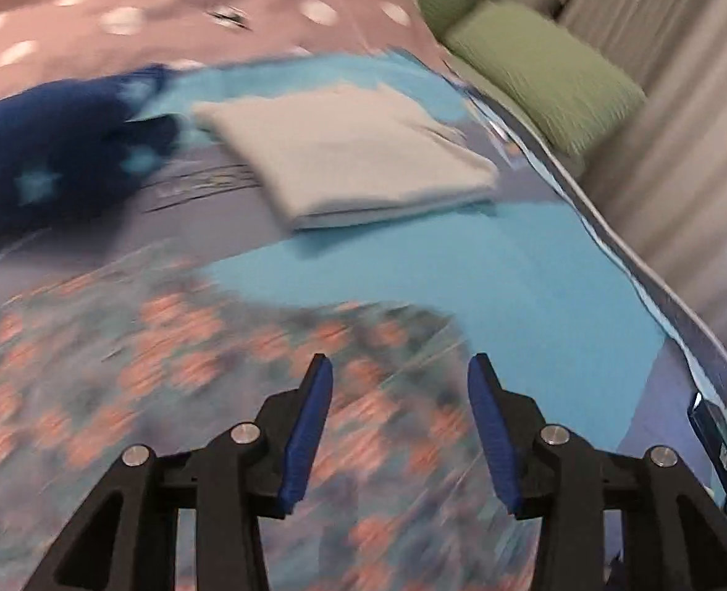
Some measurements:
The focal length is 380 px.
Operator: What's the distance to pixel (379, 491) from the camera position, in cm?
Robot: 16.6 centimetres.
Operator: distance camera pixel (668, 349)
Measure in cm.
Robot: 35.9 centimetres.
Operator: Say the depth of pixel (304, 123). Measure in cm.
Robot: 30.4 centimetres.
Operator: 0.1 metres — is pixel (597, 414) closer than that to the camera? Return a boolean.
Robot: False
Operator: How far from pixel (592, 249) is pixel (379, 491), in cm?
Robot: 39.2 centimetres.
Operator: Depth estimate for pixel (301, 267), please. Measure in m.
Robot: 0.227 metres.
